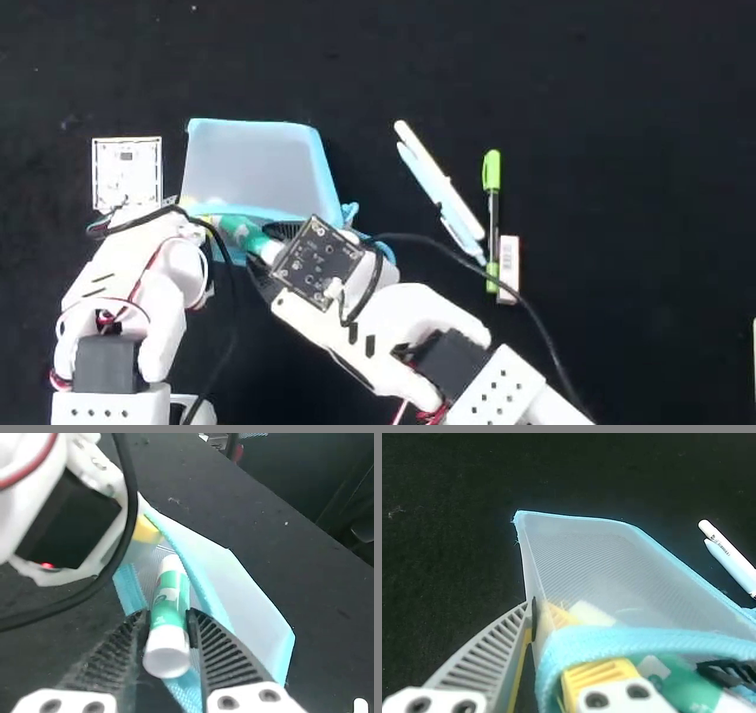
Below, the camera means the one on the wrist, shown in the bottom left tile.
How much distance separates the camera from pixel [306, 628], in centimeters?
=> 29.4 cm
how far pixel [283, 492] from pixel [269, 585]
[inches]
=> 18.7 in
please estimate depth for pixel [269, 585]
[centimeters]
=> 32.0 cm
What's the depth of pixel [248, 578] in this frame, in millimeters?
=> 316 mm
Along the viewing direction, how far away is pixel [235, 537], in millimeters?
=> 361 mm
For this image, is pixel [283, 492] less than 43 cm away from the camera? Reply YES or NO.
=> NO
